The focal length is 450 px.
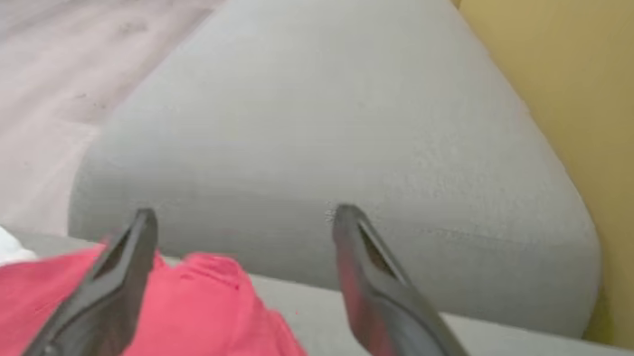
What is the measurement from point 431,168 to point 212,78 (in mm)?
295

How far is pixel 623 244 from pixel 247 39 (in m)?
0.547

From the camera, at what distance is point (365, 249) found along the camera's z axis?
0.317ft

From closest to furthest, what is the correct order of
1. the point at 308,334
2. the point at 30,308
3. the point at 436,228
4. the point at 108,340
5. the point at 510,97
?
the point at 108,340
the point at 30,308
the point at 308,334
the point at 436,228
the point at 510,97

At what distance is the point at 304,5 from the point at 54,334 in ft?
2.963

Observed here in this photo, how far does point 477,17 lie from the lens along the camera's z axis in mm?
1117

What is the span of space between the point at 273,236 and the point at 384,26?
21.25 inches

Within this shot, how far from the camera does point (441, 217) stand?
1.459 ft

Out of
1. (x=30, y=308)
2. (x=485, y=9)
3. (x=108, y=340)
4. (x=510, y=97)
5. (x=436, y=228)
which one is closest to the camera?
(x=108, y=340)

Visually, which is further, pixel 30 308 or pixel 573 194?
pixel 573 194

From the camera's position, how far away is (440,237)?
442 millimetres

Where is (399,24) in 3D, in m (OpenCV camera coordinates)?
(0.148, -0.283, 0.864)

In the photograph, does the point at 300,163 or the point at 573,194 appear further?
the point at 573,194

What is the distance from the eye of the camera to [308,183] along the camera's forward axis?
1.459 ft

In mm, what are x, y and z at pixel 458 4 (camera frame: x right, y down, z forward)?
(387, -482, 1321)

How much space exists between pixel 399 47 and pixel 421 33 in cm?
11.2

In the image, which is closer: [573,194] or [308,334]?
[308,334]

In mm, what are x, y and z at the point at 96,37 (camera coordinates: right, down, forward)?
(-835, -540, 1594)

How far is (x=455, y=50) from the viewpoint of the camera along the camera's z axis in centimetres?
80.7

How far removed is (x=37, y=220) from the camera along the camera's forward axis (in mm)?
789

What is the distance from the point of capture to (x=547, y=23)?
774mm

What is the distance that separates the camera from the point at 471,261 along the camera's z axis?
44.6 centimetres

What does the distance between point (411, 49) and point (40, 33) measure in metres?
1.478
